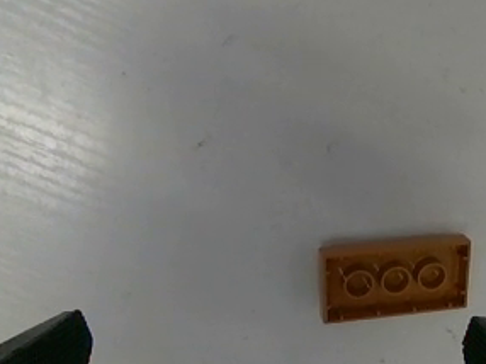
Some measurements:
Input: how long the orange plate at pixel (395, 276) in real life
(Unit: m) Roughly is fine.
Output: 0.06 meters.
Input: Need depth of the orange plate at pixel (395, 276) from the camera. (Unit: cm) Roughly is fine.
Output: 28 centimeters.
